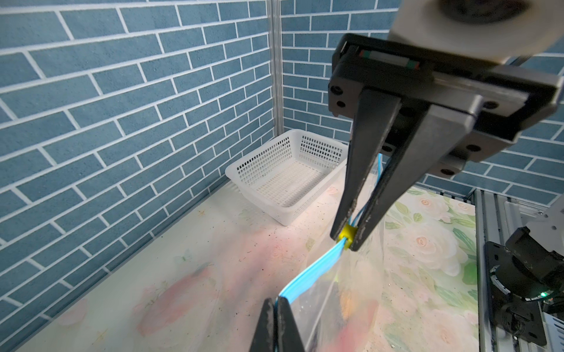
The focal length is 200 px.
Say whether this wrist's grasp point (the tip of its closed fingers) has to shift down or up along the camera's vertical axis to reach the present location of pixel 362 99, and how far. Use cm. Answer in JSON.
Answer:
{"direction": "up", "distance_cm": 9.8}

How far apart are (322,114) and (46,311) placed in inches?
36.73

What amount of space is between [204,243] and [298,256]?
25.6 cm

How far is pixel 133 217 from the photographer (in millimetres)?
518

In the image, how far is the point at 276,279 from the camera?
0.45 metres

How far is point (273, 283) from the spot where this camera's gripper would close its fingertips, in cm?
38.2

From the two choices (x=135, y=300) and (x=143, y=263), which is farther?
(x=143, y=263)

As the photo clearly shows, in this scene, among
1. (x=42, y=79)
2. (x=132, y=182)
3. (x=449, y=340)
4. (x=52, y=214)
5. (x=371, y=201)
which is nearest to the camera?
(x=371, y=201)

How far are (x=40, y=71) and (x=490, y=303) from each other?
0.89 metres

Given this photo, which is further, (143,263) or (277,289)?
(143,263)

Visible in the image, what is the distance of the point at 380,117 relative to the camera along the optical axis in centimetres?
10.4

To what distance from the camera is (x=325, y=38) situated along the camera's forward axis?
636 mm

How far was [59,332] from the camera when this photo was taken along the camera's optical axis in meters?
0.40

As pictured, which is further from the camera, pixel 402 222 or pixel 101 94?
pixel 402 222

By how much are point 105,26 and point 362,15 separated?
0.61 metres

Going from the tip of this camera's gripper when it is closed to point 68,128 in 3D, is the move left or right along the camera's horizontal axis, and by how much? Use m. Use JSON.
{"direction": "left", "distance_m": 0.377}

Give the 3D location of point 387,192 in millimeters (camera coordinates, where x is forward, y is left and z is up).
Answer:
(107, -61, 0)

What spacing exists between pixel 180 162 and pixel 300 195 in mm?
376

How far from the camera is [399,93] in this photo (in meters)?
0.10

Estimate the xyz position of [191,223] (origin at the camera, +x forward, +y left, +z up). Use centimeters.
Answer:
(59.1, 24.8, -8.8)

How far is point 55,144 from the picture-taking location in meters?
0.36

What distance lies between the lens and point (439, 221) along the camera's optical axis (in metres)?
0.54

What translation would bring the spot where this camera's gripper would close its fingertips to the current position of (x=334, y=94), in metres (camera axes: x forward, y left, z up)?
(0.033, -0.040, 0.110)

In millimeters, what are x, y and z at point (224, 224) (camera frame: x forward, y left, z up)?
(582, 147, -88)

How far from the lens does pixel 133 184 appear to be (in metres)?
0.49

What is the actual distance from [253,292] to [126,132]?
43.7 cm

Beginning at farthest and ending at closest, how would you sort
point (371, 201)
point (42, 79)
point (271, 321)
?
point (42, 79)
point (371, 201)
point (271, 321)
